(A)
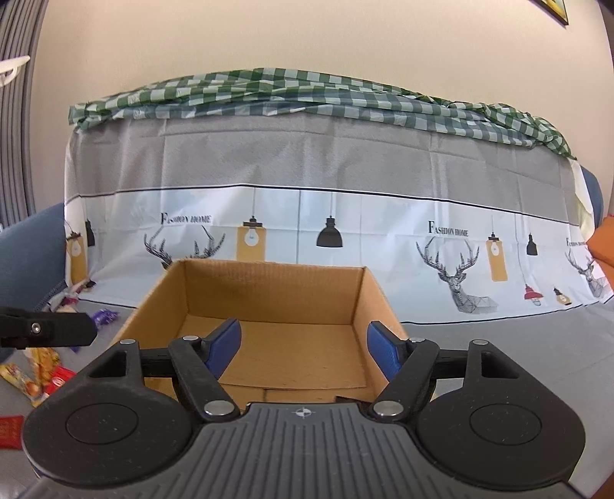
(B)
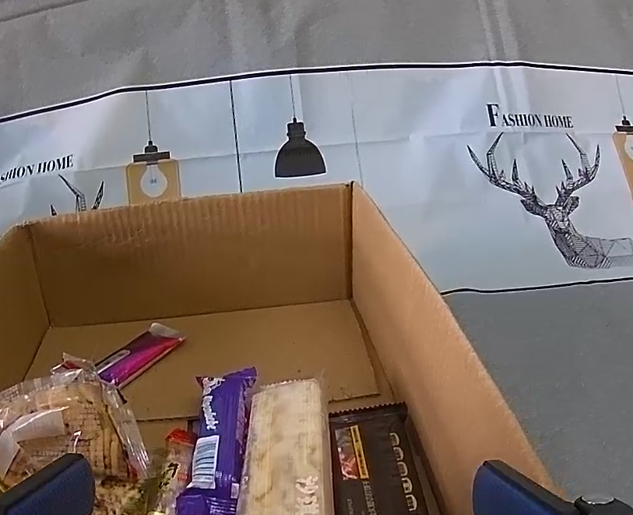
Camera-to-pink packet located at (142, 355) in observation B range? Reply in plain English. Looks like 426 mm.
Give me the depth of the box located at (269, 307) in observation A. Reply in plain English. Somewhere near 434 mm.
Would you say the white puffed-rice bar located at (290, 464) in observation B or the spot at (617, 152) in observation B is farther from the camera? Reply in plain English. I'd go with the spot at (617, 152) in observation B.
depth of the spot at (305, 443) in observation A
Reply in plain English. Close to 46 mm.
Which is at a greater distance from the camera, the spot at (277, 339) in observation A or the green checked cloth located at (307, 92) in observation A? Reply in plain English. I think the green checked cloth located at (307, 92) in observation A.
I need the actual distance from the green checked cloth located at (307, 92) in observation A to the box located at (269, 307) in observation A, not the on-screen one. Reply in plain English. Somewhere around 478 mm.
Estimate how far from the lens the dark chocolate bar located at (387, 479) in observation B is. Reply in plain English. Somewhere near 283 mm.
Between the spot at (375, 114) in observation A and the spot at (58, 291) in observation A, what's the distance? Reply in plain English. Somewhere around 819 mm.
